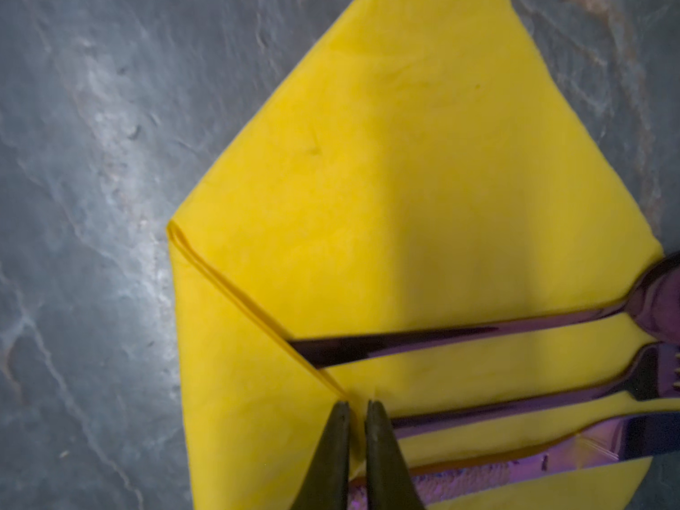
### The surface at column 271, row 449 or the surface at column 78, row 6: which one is farther away from the camera?
surface at column 271, row 449

### I need to know: is the surface at column 328, row 368 over 70 millimetres from the camera? Return a boolean.
true

### What's the depth of the surface at column 375, row 226 in this frame, in millimeters? No need to be exact.
91

### Give me the depth of the surface at column 676, row 163. Use millimeters. No need to be exact.
107

### I'd like to know the distance between the surface at column 324, row 461 and the surface at column 676, row 163. Use millimeters. No need to be exact.
157

### Which one's further back, the surface at column 324, row 461 or the surface at column 560, row 448?
surface at column 560, row 448

